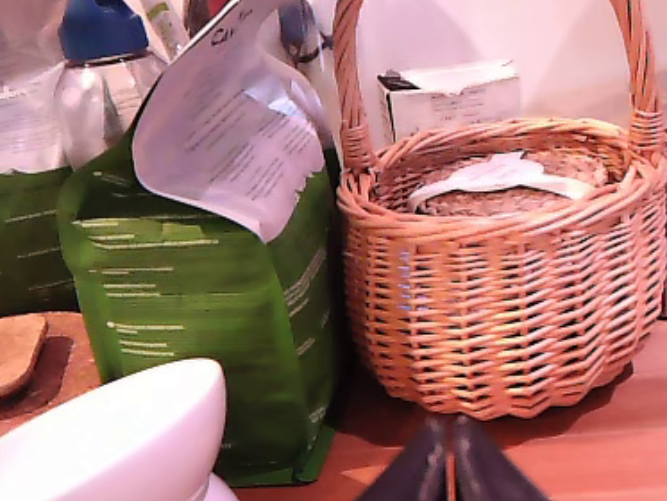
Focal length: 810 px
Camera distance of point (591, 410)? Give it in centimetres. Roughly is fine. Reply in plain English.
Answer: It's about 41 cm away.
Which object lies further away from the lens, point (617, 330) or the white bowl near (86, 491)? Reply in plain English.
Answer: I think point (617, 330).
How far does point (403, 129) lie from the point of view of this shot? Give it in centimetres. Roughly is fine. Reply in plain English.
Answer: It's roughly 59 cm from the lens.
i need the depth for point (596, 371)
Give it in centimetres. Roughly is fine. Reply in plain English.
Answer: Maybe 40 cm.
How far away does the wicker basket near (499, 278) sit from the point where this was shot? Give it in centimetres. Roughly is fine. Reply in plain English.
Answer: About 37 cm.
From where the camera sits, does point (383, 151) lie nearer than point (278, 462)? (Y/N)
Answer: N
